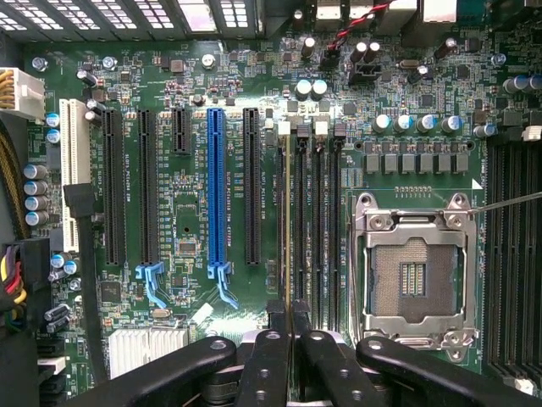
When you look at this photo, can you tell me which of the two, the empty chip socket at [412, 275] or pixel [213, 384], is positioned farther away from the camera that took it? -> The empty chip socket at [412, 275]
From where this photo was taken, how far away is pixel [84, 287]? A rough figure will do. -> 19 centimetres
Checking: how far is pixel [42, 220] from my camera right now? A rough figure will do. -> 20 centimetres
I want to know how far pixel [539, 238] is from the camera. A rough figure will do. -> 20 centimetres
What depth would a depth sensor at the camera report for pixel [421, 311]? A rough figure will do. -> 20 centimetres
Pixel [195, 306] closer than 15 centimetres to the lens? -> Nope
